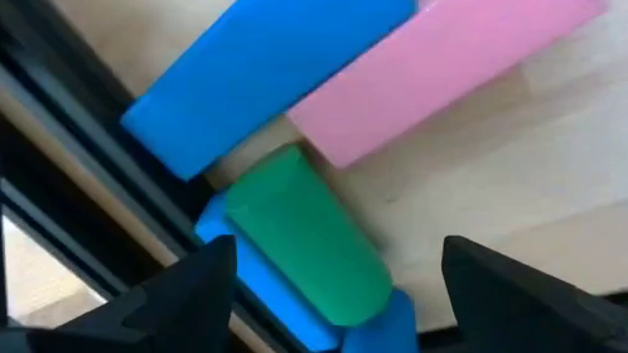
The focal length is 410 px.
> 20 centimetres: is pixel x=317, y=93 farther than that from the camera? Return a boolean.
False
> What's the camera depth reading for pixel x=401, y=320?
15.4 centimetres
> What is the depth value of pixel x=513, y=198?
15.5 centimetres
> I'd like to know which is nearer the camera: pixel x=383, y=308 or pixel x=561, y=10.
Pixel x=561, y=10
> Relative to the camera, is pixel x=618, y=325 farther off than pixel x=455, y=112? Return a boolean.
False
